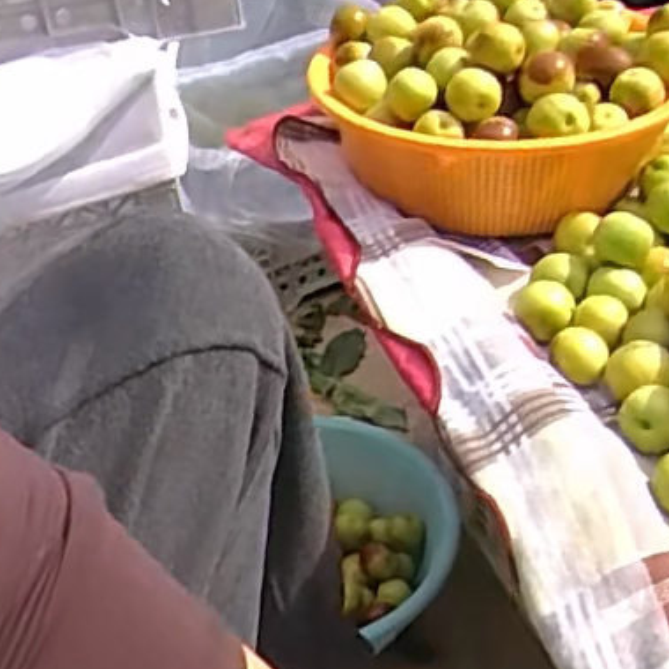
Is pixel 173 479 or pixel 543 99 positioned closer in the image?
pixel 173 479

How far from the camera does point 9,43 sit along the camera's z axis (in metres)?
0.783

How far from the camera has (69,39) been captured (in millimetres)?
791

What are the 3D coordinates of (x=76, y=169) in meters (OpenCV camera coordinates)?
(-0.202, -0.129, 0.788)

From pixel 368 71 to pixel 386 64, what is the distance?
0.017 meters

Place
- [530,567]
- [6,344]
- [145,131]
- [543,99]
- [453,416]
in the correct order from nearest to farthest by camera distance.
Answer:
[6,344]
[530,567]
[453,416]
[543,99]
[145,131]

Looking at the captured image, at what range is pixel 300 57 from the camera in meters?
1.340

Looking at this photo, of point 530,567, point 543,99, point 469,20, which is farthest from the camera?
point 469,20

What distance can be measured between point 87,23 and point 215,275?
0.428 m

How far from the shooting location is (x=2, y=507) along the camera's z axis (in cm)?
30.7

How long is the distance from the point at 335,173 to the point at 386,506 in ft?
1.140

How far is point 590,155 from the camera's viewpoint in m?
0.637

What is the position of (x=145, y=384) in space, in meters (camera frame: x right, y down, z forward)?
(-0.080, 0.021, 0.424)

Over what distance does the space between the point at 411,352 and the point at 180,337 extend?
0.615 ft

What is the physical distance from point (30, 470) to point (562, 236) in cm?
43.2

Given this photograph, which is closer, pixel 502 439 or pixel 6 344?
pixel 6 344

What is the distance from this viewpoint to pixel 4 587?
308 mm

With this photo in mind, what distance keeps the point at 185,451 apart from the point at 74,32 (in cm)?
47.6

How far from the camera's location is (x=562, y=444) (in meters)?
0.497

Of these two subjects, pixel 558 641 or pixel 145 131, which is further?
pixel 145 131

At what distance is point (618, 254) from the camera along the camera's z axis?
615mm

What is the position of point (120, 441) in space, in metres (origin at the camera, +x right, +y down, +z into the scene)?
(-0.090, 0.045, 0.422)

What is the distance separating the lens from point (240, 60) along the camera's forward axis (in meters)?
1.397
